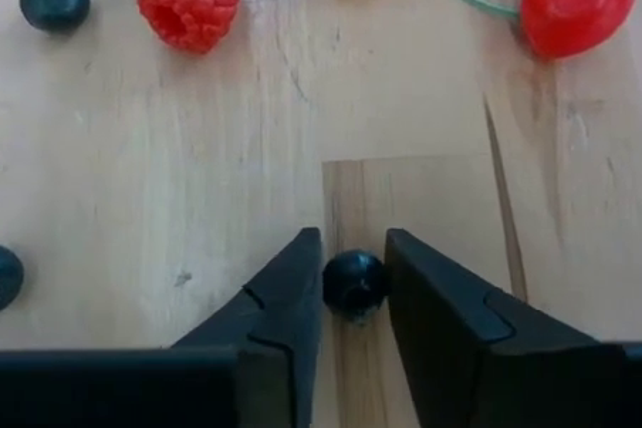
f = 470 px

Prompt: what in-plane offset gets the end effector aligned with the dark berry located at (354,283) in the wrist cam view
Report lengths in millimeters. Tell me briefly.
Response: Roughly 3 mm left and 1 mm down.

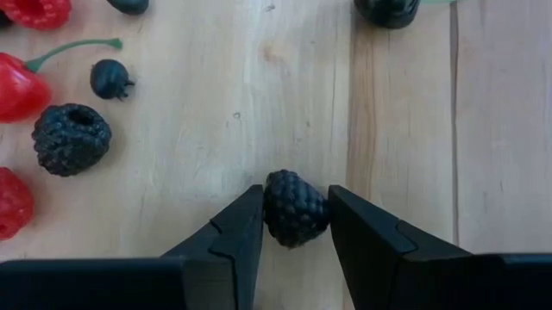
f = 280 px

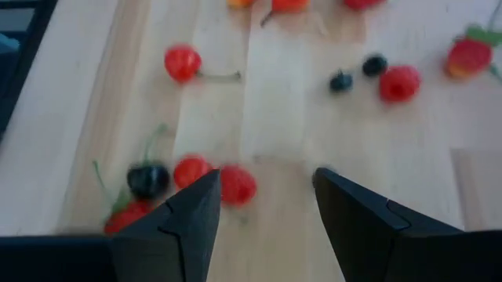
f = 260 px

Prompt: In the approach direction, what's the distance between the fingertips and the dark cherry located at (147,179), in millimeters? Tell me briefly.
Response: About 39 mm along the axis.

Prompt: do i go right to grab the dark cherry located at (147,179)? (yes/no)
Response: No.

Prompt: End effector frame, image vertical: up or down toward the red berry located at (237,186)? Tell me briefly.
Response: Direction: down.

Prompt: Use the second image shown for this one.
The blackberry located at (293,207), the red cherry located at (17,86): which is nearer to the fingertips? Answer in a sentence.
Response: Closest is the blackberry.

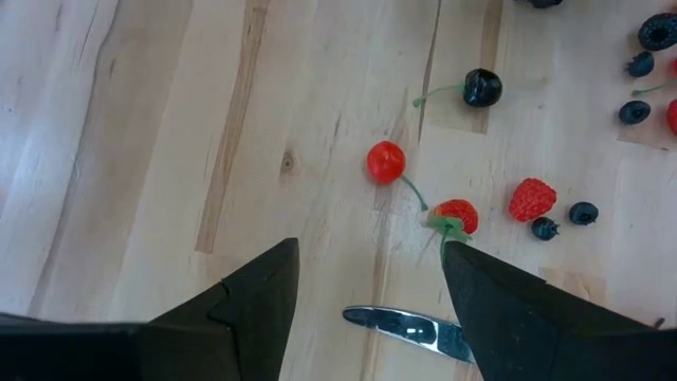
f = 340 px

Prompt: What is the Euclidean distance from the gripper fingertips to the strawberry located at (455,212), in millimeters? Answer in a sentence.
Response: I estimate 117 mm.

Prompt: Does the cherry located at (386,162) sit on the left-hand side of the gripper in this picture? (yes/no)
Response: No.

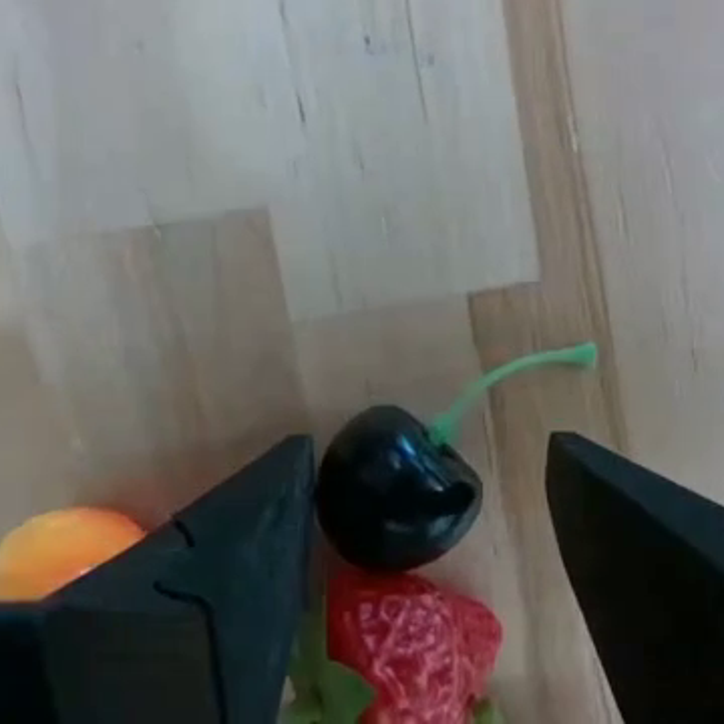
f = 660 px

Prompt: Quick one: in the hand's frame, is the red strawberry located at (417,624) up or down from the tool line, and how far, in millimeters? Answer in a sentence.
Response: It's 20 mm down.

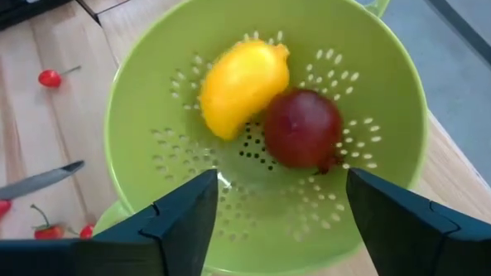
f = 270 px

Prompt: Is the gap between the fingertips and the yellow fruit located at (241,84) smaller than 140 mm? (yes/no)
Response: Yes.

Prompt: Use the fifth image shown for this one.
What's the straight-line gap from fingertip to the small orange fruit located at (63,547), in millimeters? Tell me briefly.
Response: 61 mm from the fingertips.

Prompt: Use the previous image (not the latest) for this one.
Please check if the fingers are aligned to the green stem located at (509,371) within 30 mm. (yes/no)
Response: Yes.

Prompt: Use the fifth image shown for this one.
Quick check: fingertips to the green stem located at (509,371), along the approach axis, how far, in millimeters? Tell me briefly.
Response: Around 13 mm forward.

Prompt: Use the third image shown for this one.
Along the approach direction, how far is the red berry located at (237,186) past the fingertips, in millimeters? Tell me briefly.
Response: Around 32 mm to go.

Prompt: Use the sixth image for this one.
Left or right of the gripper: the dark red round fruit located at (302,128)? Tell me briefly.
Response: Hmm, right.

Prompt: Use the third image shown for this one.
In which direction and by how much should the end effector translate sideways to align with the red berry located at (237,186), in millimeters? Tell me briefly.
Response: 18 mm left or so.

